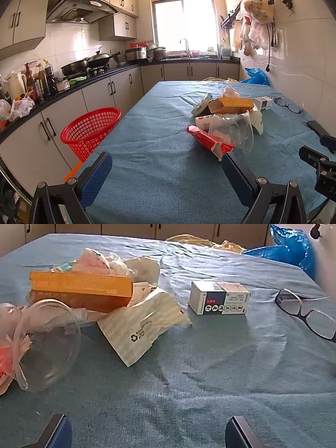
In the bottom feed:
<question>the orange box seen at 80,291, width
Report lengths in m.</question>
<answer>Somewhere near 0.037 m.</answer>
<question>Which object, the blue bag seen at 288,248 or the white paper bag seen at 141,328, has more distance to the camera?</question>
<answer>The blue bag, I'd say.</answer>
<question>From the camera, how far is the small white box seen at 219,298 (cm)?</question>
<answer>Its depth is about 35.5 cm.</answer>
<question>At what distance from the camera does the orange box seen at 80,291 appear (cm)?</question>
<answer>Somewhere near 25.7 cm.</answer>
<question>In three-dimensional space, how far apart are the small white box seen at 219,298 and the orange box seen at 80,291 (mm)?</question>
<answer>I'd say 187 mm.</answer>
